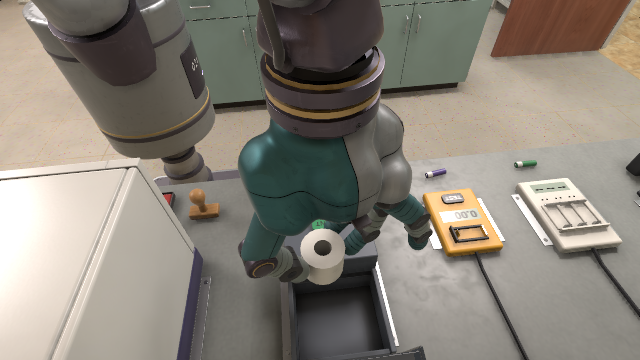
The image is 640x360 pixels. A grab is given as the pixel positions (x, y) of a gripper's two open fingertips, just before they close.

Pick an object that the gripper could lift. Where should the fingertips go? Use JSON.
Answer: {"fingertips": [[509, 166], [543, 165]]}

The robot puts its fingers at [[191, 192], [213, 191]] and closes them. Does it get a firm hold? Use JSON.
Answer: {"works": false, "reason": "slips"}

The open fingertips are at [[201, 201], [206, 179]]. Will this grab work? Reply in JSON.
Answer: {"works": false, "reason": "finger_hits_object"}

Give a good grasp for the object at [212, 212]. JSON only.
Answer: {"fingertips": [[182, 205], [217, 199]]}

